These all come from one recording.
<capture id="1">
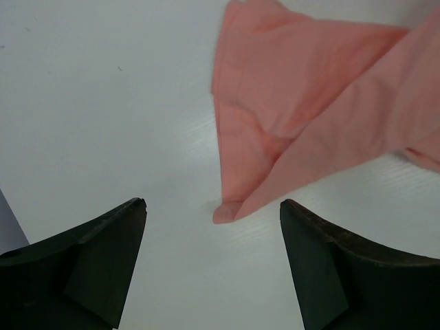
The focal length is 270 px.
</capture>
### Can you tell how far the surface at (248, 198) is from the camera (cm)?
The surface at (248, 198) appears at a camera distance of 30.0 centimetres.

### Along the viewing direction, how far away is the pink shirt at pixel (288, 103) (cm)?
The camera sees the pink shirt at pixel (288, 103) at a depth of 28.4 centimetres.

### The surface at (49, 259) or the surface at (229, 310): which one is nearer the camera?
Between the surface at (49, 259) and the surface at (229, 310), the one more in the foreground is the surface at (49, 259).

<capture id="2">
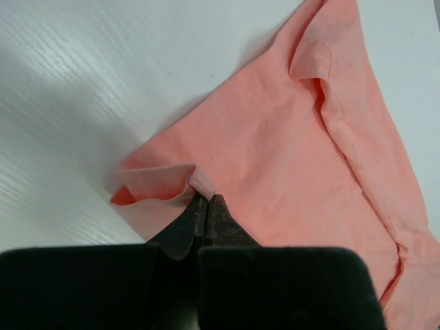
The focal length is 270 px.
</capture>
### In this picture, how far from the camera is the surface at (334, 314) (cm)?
Looking through the camera, the surface at (334, 314) is about 3.0 centimetres away.

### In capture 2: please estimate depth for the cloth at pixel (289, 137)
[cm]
The cloth at pixel (289, 137) sits 24.5 centimetres from the camera.

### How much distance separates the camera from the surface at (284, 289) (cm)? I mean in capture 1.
The distance between the camera and the surface at (284, 289) comes out to 33.9 centimetres.

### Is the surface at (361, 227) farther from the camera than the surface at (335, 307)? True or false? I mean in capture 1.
true

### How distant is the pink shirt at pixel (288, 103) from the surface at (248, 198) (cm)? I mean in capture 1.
Measured in 3D, the distance from the surface at (248, 198) to the pink shirt at pixel (288, 103) is 11.1 centimetres.

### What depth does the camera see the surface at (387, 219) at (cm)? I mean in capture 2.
The range from the camera to the surface at (387, 219) is 35.2 centimetres.

